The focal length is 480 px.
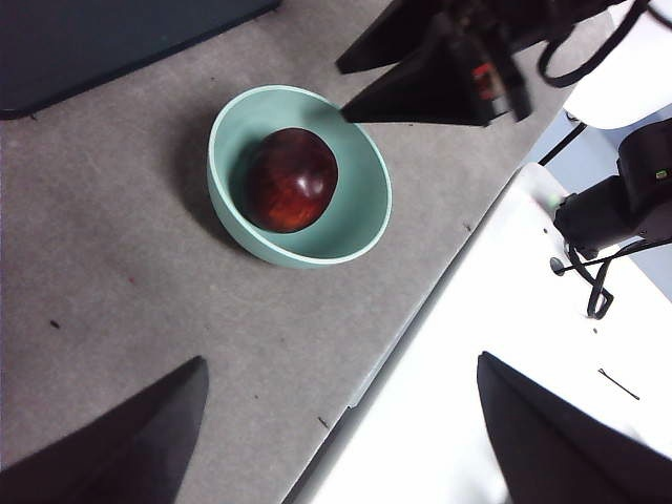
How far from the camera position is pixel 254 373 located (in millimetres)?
284

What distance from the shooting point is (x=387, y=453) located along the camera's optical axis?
1.008ft

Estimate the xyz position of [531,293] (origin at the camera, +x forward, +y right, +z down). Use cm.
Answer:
(43.0, 16.9, 3.7)

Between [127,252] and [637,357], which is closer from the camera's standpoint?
[127,252]

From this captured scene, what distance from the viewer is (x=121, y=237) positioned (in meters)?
0.274

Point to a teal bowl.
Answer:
(218, 158)

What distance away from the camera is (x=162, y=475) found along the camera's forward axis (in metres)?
0.098

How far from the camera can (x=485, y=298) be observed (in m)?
0.400

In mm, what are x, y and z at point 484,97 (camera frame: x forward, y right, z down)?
(250, 73, -81)

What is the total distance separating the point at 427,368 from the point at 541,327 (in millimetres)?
136

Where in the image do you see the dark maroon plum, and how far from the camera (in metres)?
(291,180), 0.281 metres

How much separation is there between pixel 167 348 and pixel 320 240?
0.383 feet

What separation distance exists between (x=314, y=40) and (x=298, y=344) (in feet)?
0.869

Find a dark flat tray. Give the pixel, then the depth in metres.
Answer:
(104, 42), 0.308 metres

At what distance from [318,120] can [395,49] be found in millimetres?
67

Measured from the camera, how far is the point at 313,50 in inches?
16.04

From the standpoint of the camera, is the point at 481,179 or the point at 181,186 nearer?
the point at 181,186

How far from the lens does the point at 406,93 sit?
27.4cm

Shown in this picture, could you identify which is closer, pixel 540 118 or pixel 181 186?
pixel 181 186

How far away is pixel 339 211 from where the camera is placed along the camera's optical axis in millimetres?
334
